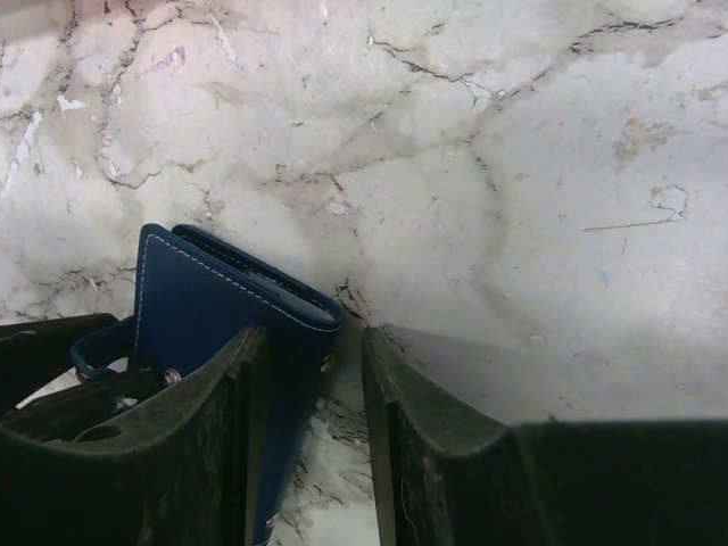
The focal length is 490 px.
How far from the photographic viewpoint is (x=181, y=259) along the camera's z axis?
0.522ft

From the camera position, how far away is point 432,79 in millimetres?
126

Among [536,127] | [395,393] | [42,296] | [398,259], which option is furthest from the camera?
[42,296]

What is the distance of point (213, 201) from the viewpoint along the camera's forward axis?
169mm

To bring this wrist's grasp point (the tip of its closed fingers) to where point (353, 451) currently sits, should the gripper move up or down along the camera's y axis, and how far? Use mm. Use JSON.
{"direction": "down", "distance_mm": 41}

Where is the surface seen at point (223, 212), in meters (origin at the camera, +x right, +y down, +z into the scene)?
(-0.049, -0.021, 0.168)

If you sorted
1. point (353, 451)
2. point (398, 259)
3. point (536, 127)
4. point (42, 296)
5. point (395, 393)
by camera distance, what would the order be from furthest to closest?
point (42, 296) > point (353, 451) > point (398, 259) > point (536, 127) > point (395, 393)

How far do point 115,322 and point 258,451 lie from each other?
3.70 inches

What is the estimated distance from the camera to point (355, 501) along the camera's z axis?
17.2 centimetres

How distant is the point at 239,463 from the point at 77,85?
0.167 m

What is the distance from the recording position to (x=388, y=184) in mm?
138

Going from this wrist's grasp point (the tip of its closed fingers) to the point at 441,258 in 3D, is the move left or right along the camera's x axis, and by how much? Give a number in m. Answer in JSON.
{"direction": "right", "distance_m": 0.036}

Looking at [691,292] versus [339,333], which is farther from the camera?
[339,333]

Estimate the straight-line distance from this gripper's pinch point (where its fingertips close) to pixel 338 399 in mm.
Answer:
28

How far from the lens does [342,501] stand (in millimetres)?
175

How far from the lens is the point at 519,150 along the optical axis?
0.121m

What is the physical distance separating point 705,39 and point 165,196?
162 millimetres

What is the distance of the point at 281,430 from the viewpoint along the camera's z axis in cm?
16.0

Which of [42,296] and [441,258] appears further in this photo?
[42,296]

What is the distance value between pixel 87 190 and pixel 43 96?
0.044m

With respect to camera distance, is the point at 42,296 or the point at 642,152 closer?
the point at 642,152

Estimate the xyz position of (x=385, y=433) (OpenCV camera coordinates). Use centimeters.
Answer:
(0.4, 3.0, 9.2)

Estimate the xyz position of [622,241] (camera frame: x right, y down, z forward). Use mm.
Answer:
(59, -7, 116)

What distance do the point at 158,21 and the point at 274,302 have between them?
10.4 centimetres

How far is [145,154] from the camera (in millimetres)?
179

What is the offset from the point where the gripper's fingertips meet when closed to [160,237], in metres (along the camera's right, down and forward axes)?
(-0.053, -0.032, 0.013)
